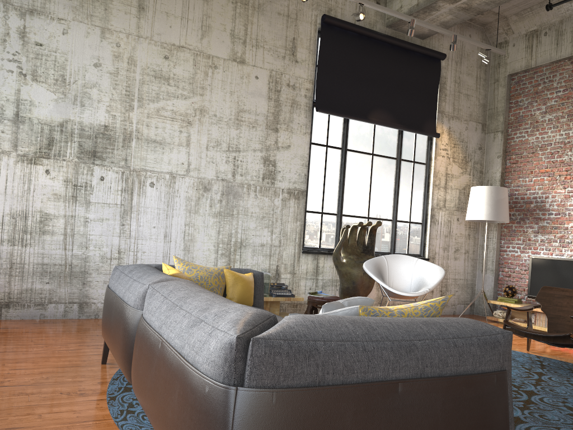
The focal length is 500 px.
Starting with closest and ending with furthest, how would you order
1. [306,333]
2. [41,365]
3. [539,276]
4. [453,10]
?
[306,333], [41,365], [453,10], [539,276]

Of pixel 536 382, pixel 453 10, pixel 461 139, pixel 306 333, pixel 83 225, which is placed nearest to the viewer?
pixel 306 333

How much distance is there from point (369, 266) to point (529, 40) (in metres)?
5.29

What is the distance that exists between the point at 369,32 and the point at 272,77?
1.85m

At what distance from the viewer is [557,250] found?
7.94m

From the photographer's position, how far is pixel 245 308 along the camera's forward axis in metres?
1.88

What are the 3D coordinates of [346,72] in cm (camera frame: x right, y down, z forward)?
(93, -245, 767)

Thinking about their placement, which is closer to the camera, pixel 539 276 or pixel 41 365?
pixel 41 365

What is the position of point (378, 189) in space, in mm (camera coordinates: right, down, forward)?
(1513, -682, 8153)

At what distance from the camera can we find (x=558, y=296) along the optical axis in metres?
5.78

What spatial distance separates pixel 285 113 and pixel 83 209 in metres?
3.09

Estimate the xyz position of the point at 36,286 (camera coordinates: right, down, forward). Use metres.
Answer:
(-2.87, 0.64, 5.70)

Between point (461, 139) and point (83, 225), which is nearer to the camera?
point (83, 225)

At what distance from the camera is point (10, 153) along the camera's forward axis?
555 cm

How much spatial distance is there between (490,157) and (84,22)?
7.00 m

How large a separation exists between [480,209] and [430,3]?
328 centimetres

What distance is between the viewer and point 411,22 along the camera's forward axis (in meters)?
6.89

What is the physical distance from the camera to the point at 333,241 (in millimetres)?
7753

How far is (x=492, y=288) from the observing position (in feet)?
28.9

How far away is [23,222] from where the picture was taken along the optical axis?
18.5ft

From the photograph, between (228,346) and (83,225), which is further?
(83,225)

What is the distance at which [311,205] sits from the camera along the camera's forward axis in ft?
24.8

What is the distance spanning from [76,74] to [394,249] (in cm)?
538
